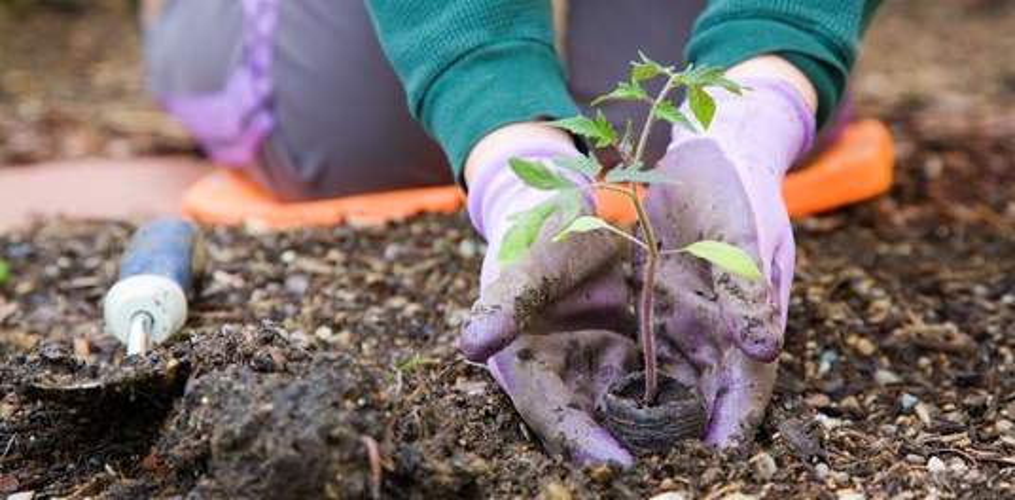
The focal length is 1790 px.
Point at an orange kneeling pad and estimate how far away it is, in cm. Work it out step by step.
Pixel: (800, 188)
Endpoints: (180, 211), (890, 171)
Span in the image = sqrt((890 - 180)**2 + (211 - 171)**2) = 711 px
Real span ~ 47.9 cm
Depth = focal length * real span / span in the image = 1790 * 47.9 / 711 = 120.6 cm
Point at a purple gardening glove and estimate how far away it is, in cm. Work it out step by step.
Pixel: (743, 216)
Endpoints: (712, 444), (743, 80)
Span in the image = sqrt((743 - 712)**2 + (444 - 80)**2) = 365 px
Real span ~ 16.9 cm
Depth = focal length * real span / span in the image = 1790 * 16.9 / 365 = 82.9 cm
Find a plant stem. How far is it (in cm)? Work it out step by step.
Pixel: (650, 260)
Endpoints: (646, 404), (669, 74)
Span in the image = sqrt((669 - 646)**2 + (404 - 74)**2) = 331 px
Real span ~ 14.2 cm
Depth = focal length * real span / span in the image = 1790 * 14.2 / 331 = 76.8 cm
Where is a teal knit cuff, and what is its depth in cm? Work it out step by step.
Pixel: (495, 95)
Endpoints: (427, 127), (561, 65)
Span in the image = sqrt((561 - 427)**2 + (127 - 65)**2) = 148 px
Real span ~ 7.6 cm
Depth = focal length * real span / span in the image = 1790 * 7.6 / 148 = 91.9 cm
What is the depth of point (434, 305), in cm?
99.2
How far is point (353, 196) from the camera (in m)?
1.223
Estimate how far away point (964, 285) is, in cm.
103.4
